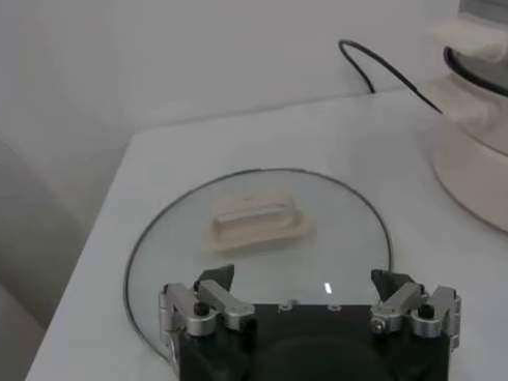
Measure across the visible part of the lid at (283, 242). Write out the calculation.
True span ≈ 28.0 cm
Edge pixels: (125, 282), (381, 219)
Span in pixels = √((381 − 125)² + (282 − 219)²) = 264 px
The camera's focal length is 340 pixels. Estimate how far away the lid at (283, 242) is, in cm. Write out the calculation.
Depth = focal length × true span ÷ span in pixels = 340 × 28.0 ÷ 264 = 36.1 cm
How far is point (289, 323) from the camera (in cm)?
14.8
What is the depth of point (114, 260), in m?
0.379
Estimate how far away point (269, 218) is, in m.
0.340
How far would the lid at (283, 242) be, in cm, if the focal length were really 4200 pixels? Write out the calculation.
Depth = focal length × true span ÷ span in pixels = 4200 × 28.0 ÷ 264 = 445.5 cm
